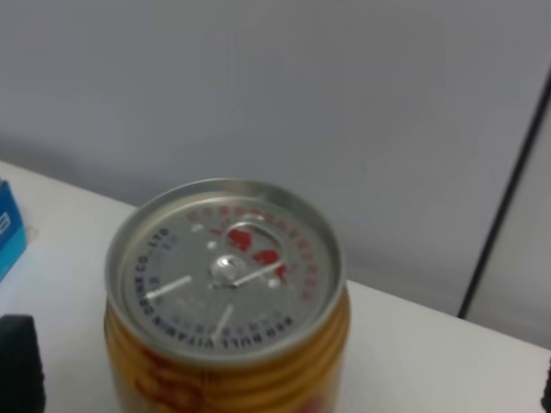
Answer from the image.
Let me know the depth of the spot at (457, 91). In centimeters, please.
20.5 cm
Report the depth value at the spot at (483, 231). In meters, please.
0.228 m
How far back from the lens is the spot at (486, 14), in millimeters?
186 mm
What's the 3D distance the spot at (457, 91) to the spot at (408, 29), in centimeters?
2.6 cm
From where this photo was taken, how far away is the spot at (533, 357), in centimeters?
21.6 cm
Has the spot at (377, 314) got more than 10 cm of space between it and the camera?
yes
